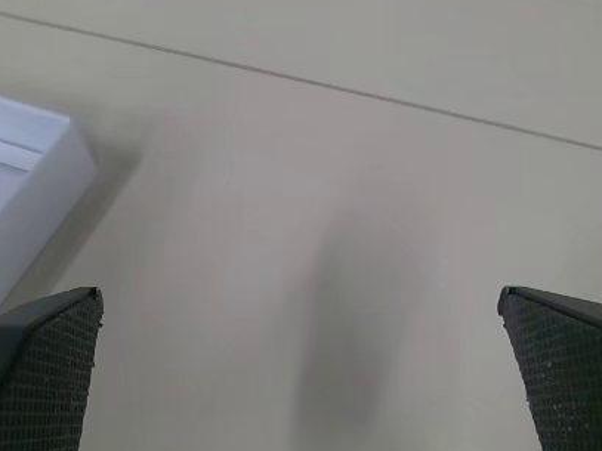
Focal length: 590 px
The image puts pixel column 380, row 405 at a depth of 6 in.
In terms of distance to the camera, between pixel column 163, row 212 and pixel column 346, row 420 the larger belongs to pixel column 163, row 212.
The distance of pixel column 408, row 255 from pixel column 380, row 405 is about 2 in.
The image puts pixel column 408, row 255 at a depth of 7 in.
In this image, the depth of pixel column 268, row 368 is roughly 6 in.
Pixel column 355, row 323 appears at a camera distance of 7 in.
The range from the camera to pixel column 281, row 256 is 7 in.
